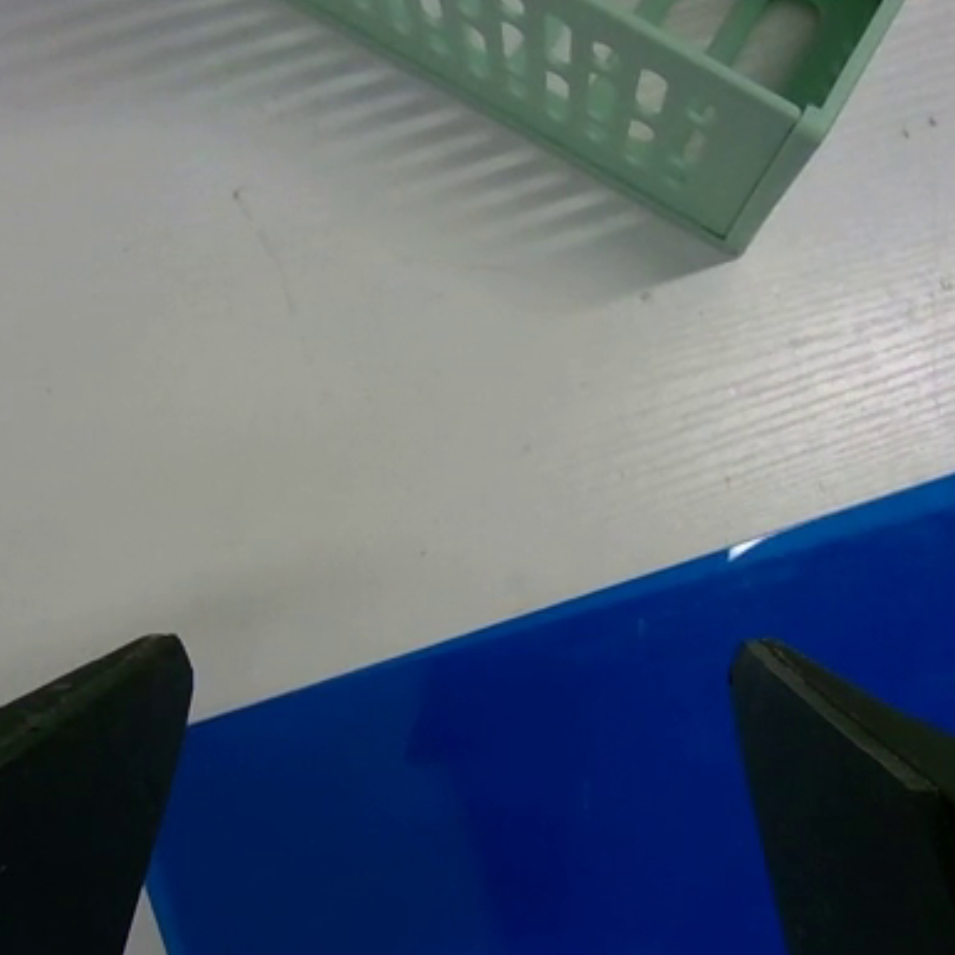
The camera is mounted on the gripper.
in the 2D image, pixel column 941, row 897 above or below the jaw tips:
Below
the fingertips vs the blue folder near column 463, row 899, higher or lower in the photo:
Higher
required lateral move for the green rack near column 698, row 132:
Right
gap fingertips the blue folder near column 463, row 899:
0.161 metres
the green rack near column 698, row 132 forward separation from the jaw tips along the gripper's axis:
0.130 metres
